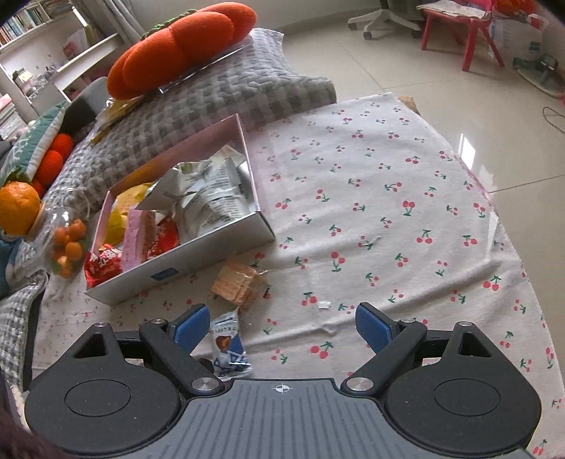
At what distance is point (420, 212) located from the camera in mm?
221

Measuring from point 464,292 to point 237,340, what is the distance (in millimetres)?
188

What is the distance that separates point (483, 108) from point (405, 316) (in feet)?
3.120

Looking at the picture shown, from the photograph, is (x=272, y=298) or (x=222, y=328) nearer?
(x=222, y=328)

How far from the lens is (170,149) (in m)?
0.349

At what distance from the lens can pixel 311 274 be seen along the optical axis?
22.8 centimetres

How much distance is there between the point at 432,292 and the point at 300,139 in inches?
9.66

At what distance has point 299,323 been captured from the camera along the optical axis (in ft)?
0.686

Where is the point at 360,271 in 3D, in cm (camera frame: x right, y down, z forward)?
(6.4, 2.3, 21.5)

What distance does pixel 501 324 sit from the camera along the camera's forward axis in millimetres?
145

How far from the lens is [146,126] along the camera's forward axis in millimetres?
391

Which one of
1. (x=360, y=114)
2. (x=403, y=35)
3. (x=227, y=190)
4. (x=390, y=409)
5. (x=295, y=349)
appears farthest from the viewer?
(x=403, y=35)

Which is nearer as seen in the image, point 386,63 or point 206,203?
point 206,203

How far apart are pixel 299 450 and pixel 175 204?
0.912ft

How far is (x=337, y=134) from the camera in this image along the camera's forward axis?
306 millimetres

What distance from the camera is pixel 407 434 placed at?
0.038 meters

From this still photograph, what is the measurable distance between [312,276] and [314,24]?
2.190 metres

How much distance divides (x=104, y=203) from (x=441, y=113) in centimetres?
97.3

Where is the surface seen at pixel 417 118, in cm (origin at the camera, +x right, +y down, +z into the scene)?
(17.6, -16.5, 28.6)

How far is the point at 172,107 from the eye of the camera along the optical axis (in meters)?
0.381

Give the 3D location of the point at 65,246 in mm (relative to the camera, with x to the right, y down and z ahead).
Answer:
(-417, 7, 377)

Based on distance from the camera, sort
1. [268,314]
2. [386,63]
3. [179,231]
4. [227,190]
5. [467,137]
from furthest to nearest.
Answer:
[386,63]
[467,137]
[179,231]
[227,190]
[268,314]
